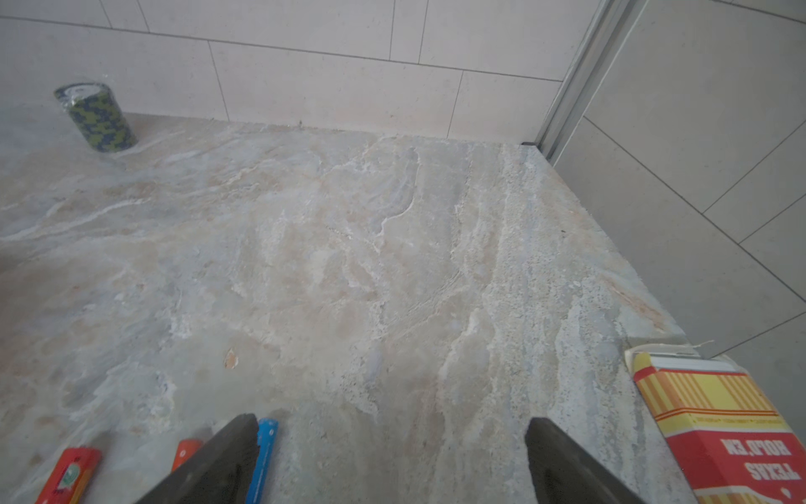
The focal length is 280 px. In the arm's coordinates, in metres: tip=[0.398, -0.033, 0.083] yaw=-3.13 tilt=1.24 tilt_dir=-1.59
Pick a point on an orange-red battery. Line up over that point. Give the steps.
Orange-red battery: pixel (77, 464)
Spot straight below the gripper: (378, 477)
Offset right in the picture: about -0.139 m
Offset up in the picture: about -0.002 m
Picture right, in the arm's axes = (cos(yaw), sin(yaw)) = (cos(-3.13), sin(-3.13)) = (-1.000, -0.012)
Picture up, in the arm's axes = (-sin(yaw), cos(yaw)) = (0.012, -1.000)
Move = offset right * picture right + offset up * picture up = -0.139 * (-1.000, -0.012) + (-0.002) * (0.012, -1.000) = (0.139, 0.004) m
Target = tip + move = (0.398, -0.033) + (0.139, 0.004) = (0.537, -0.029) m
Distance to move = sqrt(0.139^2 + 0.004^2) = 0.139 m
Lined up already (within 0.02 m)? 0.139 >= 0.02, so no
